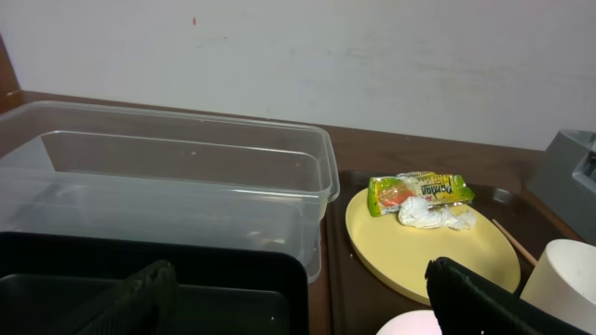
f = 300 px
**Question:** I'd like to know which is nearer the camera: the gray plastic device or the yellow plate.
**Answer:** yellow plate

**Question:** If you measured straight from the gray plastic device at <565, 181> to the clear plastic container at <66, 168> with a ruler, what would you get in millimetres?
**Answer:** 660

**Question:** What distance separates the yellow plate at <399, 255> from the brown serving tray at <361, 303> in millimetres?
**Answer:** 77

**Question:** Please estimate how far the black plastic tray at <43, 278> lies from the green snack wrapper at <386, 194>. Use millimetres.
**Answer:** 354

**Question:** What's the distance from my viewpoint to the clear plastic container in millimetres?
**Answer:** 356

